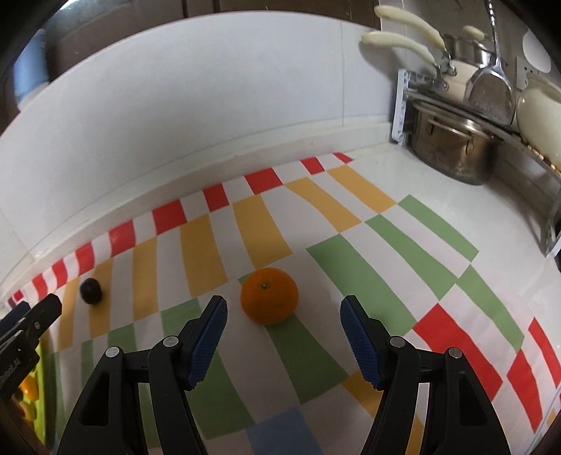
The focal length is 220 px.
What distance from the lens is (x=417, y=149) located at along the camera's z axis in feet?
1.080

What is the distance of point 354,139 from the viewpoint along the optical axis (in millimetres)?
342

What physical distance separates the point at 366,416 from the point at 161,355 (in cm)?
12.7

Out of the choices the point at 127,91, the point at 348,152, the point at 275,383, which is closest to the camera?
the point at 275,383

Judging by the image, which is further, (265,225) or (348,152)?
(348,152)

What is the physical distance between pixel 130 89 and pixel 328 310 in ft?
1.009

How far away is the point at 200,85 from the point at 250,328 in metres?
0.267

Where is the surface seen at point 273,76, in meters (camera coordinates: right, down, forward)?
(-0.014, -0.221, 0.228)

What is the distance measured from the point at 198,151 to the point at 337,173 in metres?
0.194

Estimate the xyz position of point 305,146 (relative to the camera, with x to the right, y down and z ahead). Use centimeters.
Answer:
(3.4, -14.4, 30.8)

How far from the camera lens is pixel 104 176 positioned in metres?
0.197

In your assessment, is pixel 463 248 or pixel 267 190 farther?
pixel 267 190

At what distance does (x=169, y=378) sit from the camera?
53 millimetres

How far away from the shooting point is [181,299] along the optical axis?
0.172 m

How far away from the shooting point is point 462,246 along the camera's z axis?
17.8cm

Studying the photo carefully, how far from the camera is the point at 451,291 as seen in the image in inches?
5.95

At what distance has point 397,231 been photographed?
0.208 metres

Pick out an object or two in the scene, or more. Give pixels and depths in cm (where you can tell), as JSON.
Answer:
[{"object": "steel pot", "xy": [456, 147], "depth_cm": 24.9}, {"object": "plum", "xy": [91, 291]}, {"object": "orange", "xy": [269, 296], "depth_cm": 13.6}]
